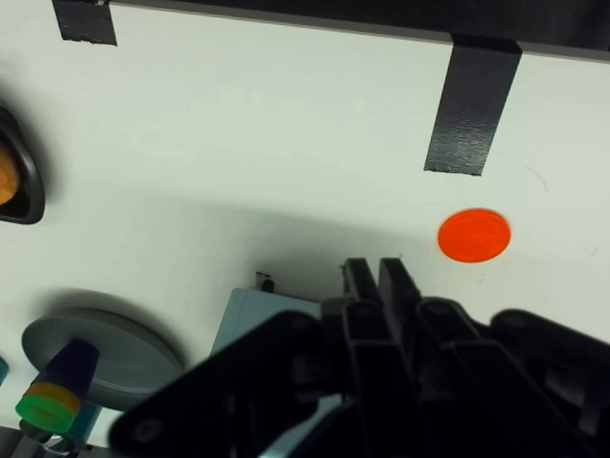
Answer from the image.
Give your best guess for how wide the flat orange disk is.
a) 4 cm
b) 12 cm
c) 7 cm
c)

Distance from camera: which is greater, the flat orange disk or the grey plate?
a) the grey plate
b) the flat orange disk
a)

Please estimate how far the flat orange disk located at (x=473, y=236) lies from the grey plate located at (x=118, y=356).
a) 54 cm
b) 94 cm
a)

